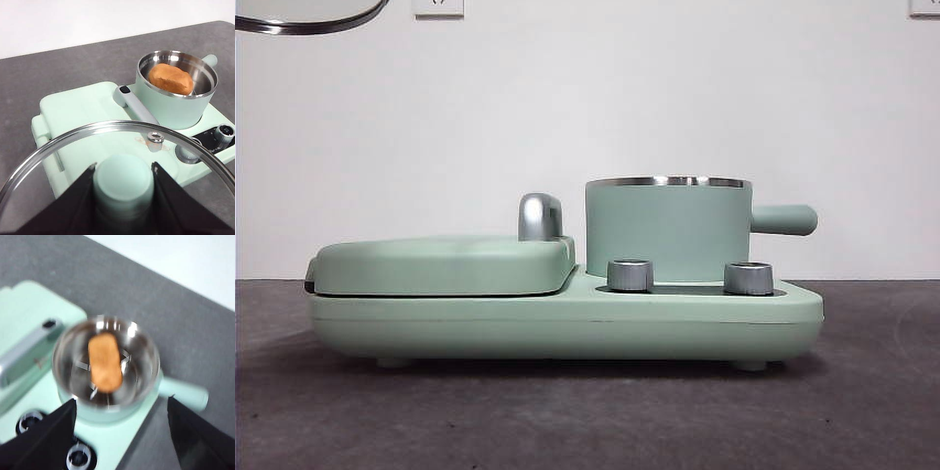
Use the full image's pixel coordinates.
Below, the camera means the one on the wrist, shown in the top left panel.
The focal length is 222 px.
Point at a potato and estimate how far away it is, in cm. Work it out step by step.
Pixel: (170, 79)
Edges: (149, 71), (193, 86)
Apparent size = sqrt((193 - 149)^2 + (86 - 71)^2) = 46 px
Physical size: about 9.0 cm
Distance = focal length * physical size / apparent size = 222 * 9.0 / 46 = 43.4 cm
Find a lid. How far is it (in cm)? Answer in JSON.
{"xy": [56, 156], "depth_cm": 18.0}
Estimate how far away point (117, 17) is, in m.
0.754
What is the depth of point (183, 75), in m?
0.425
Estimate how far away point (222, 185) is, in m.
0.157
